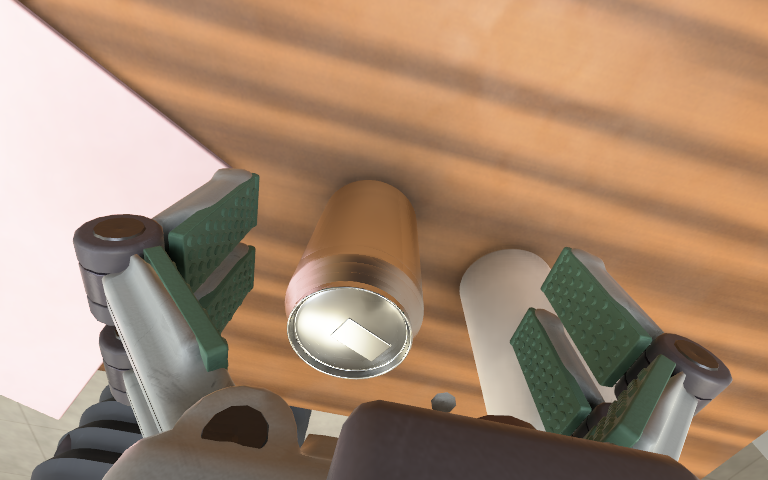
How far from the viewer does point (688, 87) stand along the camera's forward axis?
20.2cm

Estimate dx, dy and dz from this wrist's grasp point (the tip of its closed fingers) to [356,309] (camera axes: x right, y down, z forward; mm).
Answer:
(-18, 19, 9)

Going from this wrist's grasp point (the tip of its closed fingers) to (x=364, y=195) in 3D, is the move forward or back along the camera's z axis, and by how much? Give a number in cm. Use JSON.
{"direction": "forward", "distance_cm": 6.7}

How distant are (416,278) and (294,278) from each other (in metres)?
0.055

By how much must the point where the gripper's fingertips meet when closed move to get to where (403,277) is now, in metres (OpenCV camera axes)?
(0.002, 0.006, 0.013)

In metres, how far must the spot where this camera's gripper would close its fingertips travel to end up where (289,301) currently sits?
0.053

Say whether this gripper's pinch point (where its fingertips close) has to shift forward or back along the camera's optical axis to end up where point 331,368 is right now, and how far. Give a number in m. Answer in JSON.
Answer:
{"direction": "forward", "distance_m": 0.028}

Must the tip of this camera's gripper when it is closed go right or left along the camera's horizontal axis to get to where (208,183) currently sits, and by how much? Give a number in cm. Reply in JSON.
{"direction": "left", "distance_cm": 6.0}

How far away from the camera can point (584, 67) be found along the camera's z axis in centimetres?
19.9

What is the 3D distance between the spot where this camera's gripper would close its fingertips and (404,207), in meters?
0.082

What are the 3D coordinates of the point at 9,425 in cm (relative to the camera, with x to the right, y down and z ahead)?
(-198.6, 98.4, 182.3)

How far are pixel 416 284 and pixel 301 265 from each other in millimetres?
53

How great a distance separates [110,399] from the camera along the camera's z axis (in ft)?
1.560

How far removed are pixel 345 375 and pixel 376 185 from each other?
0.114 metres

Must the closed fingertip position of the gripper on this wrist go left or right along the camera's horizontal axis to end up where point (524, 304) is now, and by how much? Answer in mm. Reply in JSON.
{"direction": "right", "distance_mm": 77}

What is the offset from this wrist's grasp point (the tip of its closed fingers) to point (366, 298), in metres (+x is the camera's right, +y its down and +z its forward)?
(-0.013, 0.013, 0.006)

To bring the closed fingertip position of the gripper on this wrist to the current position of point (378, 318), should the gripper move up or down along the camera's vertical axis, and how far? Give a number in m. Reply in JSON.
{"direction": "down", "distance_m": 0.023}

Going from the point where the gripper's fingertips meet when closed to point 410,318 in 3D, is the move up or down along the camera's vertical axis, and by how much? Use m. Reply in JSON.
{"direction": "down", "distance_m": 0.023}

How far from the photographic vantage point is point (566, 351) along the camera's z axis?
0.122m

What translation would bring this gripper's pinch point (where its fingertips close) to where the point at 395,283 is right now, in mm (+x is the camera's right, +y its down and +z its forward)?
(-1, 8, 9)
